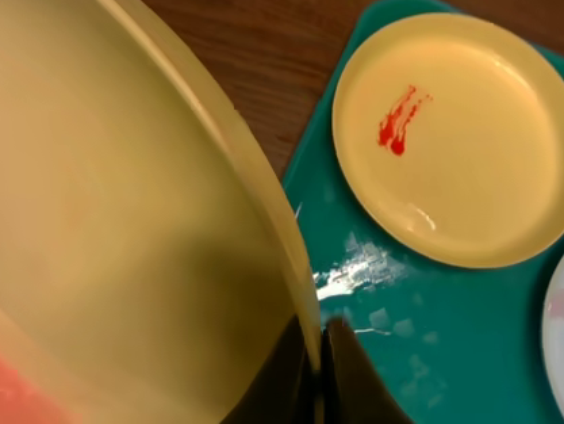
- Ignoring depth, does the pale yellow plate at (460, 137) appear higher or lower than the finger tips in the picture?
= Higher.
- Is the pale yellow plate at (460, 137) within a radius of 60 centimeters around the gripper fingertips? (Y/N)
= Y.
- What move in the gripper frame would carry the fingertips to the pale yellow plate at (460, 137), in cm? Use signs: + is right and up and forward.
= 10.3, -3.5, 23.3
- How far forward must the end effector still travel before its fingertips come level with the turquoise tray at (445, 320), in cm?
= 14.8
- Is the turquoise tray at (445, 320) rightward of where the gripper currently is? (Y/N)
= Y.
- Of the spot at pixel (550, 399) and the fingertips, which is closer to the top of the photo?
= The fingertips.
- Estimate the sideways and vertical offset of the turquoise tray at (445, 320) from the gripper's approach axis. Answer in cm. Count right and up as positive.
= 8.2, -12.9
